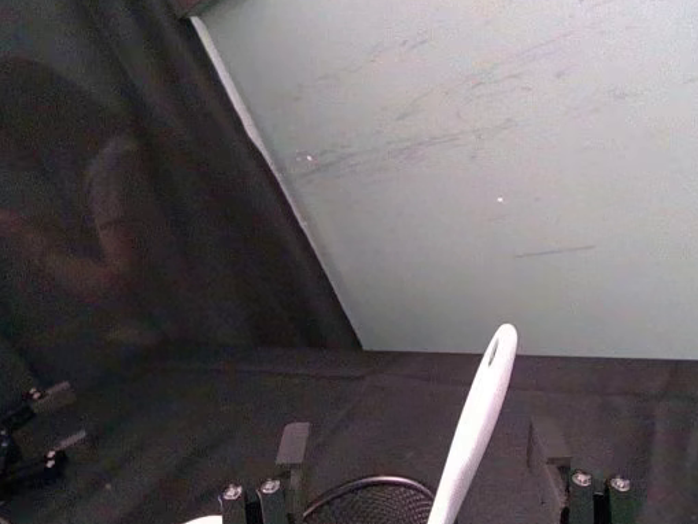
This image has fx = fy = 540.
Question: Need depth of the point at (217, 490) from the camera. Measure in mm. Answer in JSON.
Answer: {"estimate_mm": 480}

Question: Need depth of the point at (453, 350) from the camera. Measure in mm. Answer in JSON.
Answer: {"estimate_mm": 940}

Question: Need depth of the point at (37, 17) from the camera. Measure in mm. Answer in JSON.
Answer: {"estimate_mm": 818}

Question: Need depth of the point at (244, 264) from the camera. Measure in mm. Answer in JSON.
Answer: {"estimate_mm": 1000}

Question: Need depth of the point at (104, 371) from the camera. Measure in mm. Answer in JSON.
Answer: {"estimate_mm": 927}

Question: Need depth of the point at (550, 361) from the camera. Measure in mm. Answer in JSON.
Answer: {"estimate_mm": 426}

